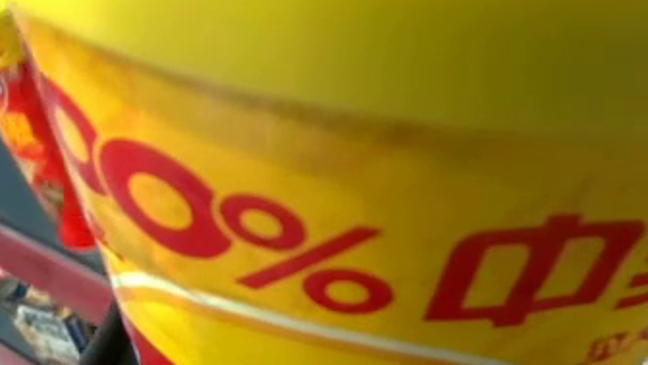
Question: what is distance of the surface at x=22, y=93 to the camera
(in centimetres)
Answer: 39.3

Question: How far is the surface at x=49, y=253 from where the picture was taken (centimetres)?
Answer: 51.1

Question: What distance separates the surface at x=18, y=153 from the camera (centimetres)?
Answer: 43.1

